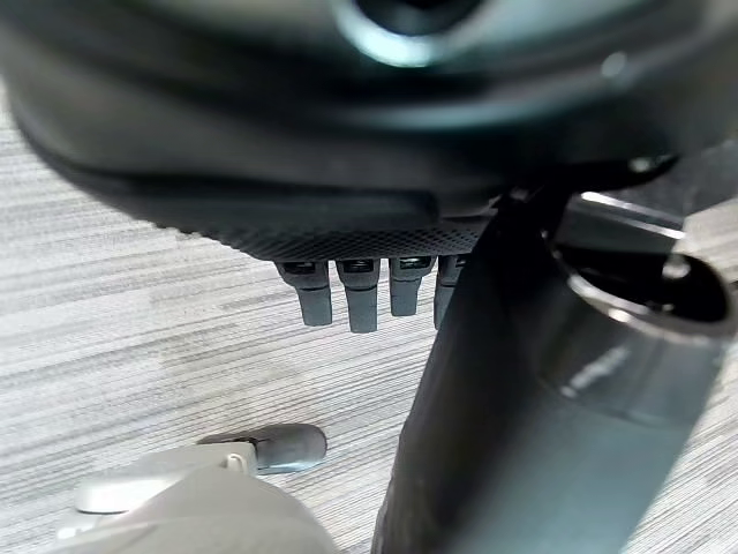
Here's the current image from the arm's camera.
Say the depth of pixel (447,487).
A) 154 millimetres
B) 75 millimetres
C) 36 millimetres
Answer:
B) 75 millimetres
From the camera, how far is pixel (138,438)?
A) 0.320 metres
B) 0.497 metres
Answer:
B) 0.497 metres
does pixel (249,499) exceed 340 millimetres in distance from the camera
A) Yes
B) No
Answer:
B) No
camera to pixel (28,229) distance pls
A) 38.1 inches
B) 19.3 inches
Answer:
B) 19.3 inches
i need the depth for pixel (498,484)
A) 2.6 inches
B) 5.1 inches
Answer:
A) 2.6 inches
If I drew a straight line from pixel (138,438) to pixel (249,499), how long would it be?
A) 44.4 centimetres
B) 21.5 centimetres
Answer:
A) 44.4 centimetres
